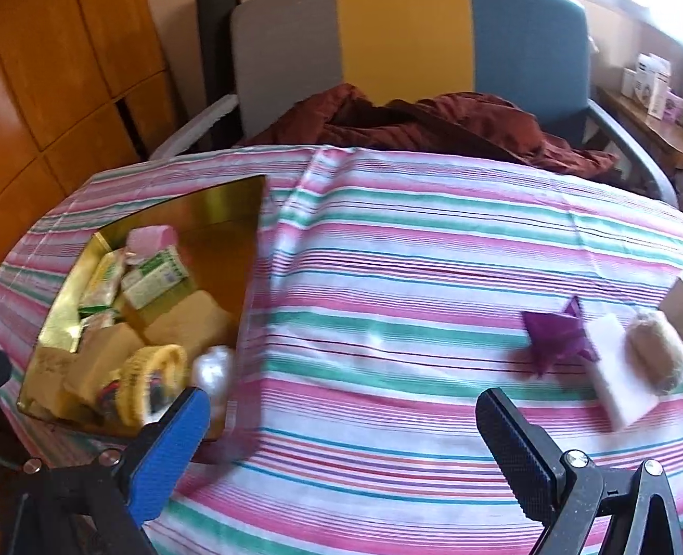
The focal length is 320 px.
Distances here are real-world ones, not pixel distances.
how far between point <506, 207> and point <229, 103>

94.4 centimetres

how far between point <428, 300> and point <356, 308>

6.2 centimetres

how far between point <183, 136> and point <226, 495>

85.7 centimetres

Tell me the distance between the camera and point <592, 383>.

18.8 centimetres

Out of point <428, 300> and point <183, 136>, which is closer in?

point <428, 300>

